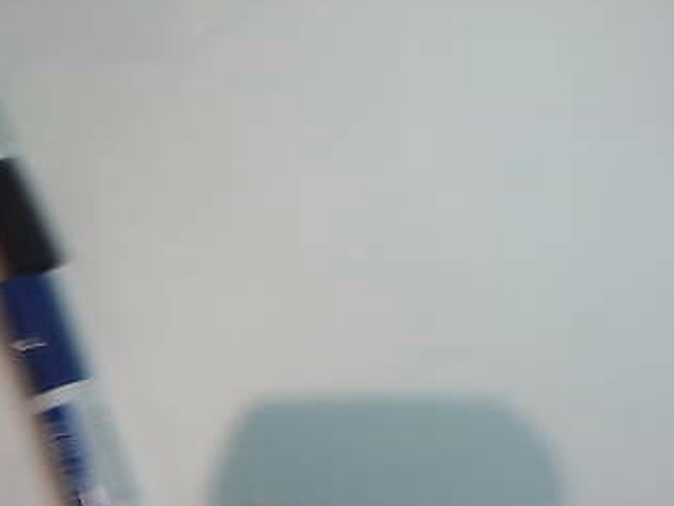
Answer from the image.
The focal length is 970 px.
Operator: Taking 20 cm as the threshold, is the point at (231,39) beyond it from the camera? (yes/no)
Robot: yes
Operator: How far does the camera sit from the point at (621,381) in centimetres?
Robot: 27.5 cm
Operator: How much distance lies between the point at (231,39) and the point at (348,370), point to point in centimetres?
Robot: 10.4 cm
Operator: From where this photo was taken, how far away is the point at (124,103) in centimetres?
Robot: 28.0 cm
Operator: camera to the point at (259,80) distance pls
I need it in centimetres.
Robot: 28.6 cm
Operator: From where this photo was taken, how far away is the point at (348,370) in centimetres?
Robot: 27.0 cm
